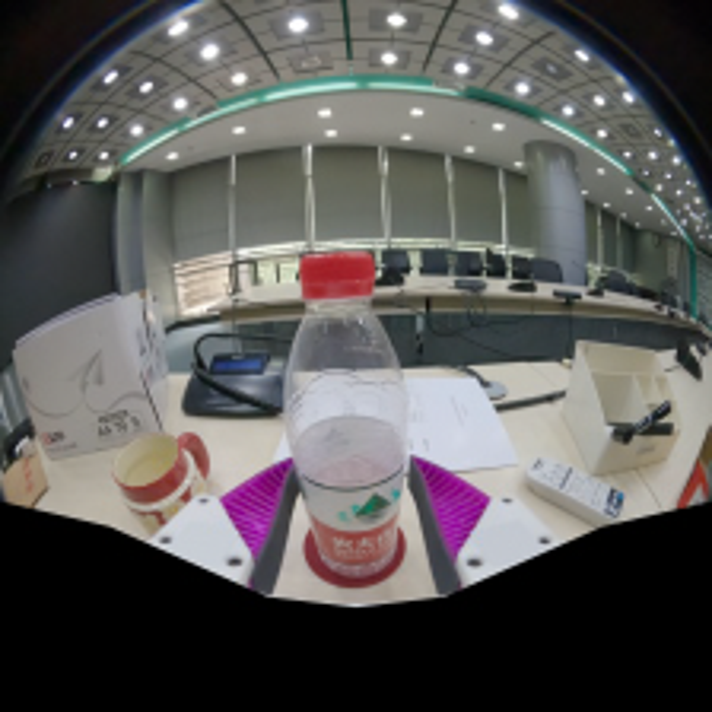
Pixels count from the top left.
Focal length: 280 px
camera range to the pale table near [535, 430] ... 1.1 feet
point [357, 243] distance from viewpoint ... 15.6 feet
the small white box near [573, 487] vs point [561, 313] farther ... point [561, 313]
